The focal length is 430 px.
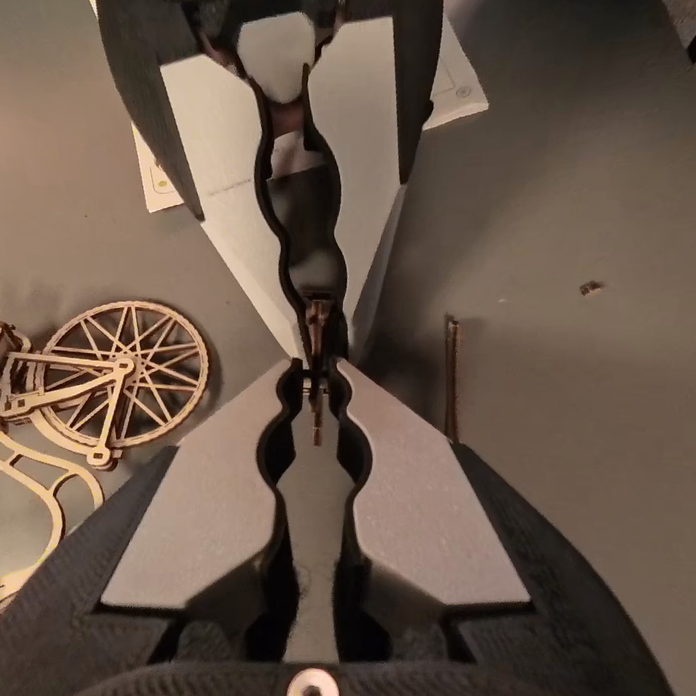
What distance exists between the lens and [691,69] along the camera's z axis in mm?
221

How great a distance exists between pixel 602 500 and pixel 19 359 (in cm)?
22.4

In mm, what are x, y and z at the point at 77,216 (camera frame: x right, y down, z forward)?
(-133, -62, 209)

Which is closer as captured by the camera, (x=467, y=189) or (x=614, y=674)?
(x=614, y=674)

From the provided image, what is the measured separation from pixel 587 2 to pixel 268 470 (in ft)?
0.899

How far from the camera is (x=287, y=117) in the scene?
0.565 feet

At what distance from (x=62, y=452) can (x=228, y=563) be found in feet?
0.471

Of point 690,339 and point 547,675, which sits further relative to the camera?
point 690,339

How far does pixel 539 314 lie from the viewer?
180 mm

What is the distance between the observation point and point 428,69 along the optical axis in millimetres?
133

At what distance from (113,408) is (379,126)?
0.131 meters

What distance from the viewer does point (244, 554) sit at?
0.214 ft

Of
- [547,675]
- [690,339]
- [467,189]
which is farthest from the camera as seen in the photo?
[467,189]

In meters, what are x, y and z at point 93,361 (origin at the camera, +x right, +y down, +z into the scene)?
(-0.101, 0.007, 0.162)

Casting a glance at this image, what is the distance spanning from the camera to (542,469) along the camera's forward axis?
0.514 ft

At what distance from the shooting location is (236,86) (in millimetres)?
130

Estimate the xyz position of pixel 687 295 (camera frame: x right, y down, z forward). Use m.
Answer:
(0.130, -0.018, 0.180)

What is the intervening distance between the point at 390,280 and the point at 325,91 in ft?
0.248

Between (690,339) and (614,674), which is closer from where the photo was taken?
(614,674)

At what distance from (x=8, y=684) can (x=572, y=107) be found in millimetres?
266

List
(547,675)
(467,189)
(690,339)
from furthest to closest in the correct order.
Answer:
(467,189)
(690,339)
(547,675)

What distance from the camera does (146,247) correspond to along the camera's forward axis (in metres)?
0.201

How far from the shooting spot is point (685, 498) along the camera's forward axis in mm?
151
